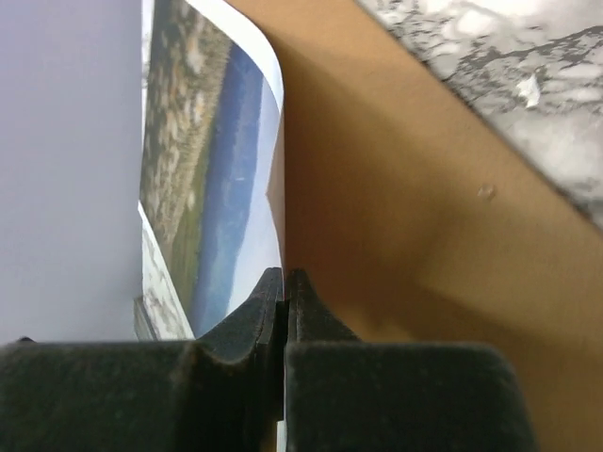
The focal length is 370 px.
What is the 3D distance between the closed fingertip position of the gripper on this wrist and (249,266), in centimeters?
10.4

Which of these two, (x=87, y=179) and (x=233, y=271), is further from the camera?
(x=87, y=179)

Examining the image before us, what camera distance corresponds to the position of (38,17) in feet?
1.387

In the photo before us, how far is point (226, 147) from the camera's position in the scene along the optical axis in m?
0.261

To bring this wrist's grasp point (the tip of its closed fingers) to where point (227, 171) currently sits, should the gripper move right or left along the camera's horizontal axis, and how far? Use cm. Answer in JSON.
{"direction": "left", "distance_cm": 4.8}

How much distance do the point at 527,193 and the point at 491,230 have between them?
0.049 ft

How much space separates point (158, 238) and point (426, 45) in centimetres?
40.6

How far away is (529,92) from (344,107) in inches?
2.95

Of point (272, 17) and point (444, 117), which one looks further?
point (272, 17)

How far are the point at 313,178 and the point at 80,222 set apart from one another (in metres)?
0.492

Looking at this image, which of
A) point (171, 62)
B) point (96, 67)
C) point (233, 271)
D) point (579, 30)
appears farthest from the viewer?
point (96, 67)

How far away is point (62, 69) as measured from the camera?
1.487ft

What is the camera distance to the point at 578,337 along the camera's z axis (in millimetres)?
94

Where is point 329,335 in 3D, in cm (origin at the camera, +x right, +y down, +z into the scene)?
(0.5, 2.3, 8.0)

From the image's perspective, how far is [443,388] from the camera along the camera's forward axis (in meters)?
0.031

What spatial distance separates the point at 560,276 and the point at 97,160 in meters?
0.562

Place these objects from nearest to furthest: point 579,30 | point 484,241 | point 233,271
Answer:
1. point 579,30
2. point 484,241
3. point 233,271

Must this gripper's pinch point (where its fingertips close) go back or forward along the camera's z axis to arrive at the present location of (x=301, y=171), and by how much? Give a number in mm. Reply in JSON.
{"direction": "forward", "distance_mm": 37}

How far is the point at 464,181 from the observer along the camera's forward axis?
0.385 feet

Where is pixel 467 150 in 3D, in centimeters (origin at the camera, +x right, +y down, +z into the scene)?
(5.2, -2.5, 11.6)

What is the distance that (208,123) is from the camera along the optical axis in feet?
0.934

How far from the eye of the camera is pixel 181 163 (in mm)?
347

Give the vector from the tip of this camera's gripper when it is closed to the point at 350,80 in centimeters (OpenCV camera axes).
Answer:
(2.5, -8.2, 0.6)

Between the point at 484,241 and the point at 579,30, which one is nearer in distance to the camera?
the point at 579,30

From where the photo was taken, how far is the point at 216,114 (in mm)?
271

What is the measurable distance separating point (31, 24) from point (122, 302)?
16.52 inches

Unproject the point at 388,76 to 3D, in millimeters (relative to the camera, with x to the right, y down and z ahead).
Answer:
(32, -57, 139)
